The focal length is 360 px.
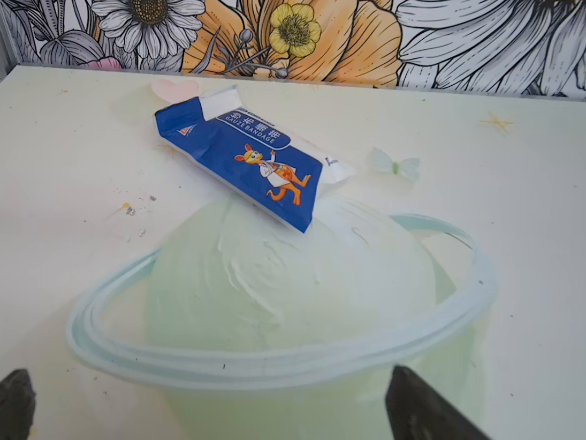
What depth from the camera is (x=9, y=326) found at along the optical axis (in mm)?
183

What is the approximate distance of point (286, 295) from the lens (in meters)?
0.237

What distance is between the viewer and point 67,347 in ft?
0.606

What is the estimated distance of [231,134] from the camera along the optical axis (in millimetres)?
275

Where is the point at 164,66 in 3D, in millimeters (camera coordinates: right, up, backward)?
(-157, 175, -405)

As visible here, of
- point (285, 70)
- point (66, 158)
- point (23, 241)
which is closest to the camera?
point (23, 241)

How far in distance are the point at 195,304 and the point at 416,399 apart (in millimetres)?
152

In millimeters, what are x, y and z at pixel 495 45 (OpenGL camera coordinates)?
(223, 188, -454)

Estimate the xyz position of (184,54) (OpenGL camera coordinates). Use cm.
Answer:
(-12.9, 18.5, -40.0)

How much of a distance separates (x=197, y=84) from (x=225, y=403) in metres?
0.311

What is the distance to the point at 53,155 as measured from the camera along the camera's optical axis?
273mm

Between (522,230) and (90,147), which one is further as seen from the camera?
(522,230)

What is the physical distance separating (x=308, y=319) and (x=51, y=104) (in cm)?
31.2

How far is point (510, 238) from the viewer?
1.020 feet

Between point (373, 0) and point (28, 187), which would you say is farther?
point (373, 0)

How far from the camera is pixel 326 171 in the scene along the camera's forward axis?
276 mm

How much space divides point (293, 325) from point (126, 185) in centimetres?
16.2

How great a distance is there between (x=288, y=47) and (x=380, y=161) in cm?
17.8

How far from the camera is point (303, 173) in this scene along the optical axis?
0.261 meters

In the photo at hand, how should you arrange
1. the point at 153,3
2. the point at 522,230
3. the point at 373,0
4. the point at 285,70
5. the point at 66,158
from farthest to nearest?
the point at 285,70, the point at 373,0, the point at 153,3, the point at 522,230, the point at 66,158

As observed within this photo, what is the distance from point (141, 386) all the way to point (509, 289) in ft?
0.789

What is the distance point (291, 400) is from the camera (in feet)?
0.652

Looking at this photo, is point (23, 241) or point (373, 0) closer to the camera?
point (23, 241)
